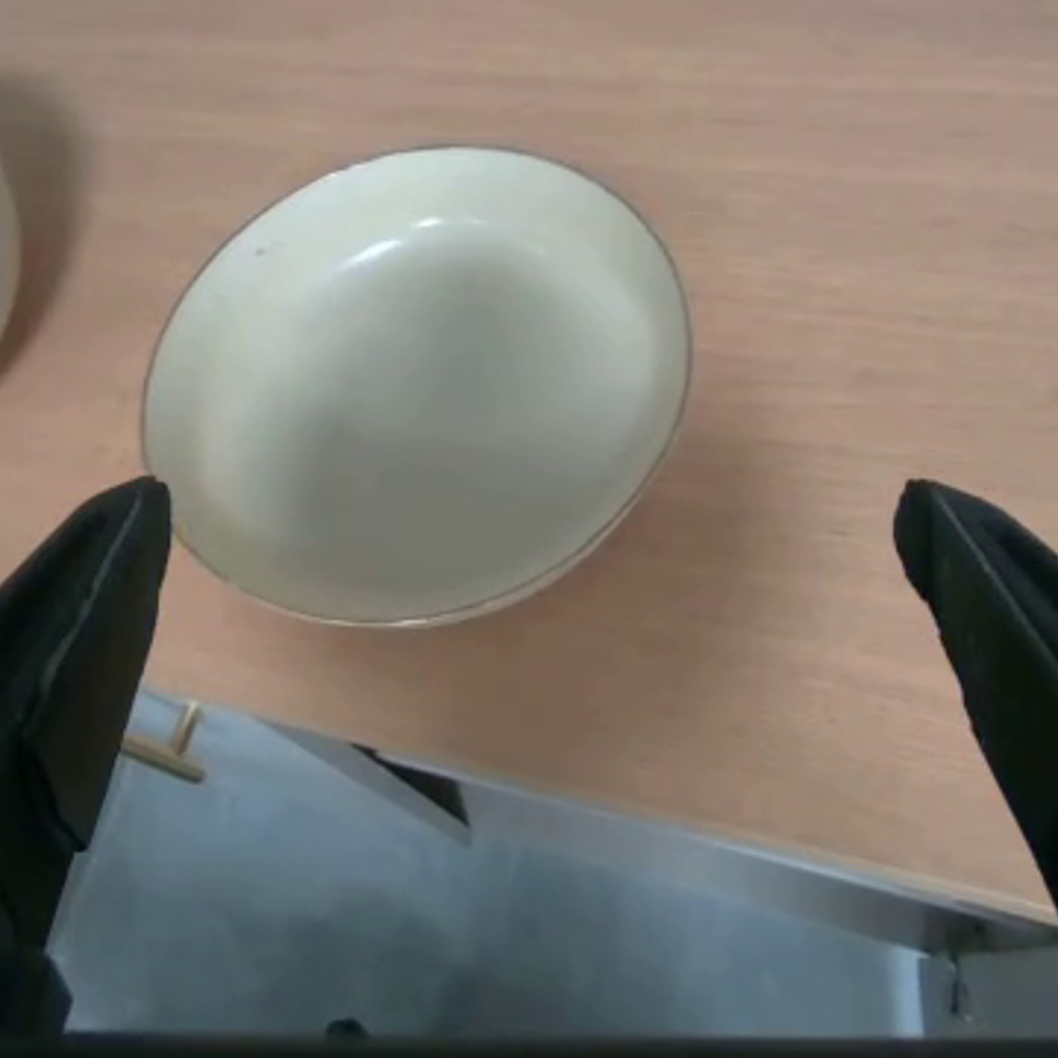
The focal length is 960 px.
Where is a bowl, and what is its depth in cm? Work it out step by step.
Location: (418, 380)
Edges: (148, 386), (686, 386)
Apparent span = 686 - 148 = 538 px
Physical span ≈ 14.2 cm
Distance = focal length * physical span / apparent span = 960 * 14.2 / 538 = 25.3 cm
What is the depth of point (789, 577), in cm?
22.6
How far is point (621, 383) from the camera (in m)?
0.246
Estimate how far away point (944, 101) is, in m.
0.267
